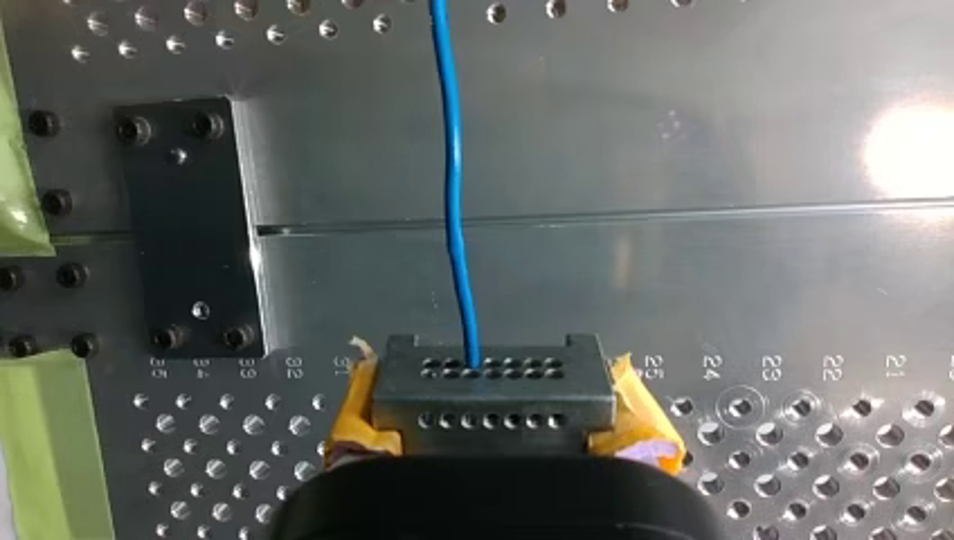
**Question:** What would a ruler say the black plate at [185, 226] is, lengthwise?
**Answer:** approximately 9.9 cm

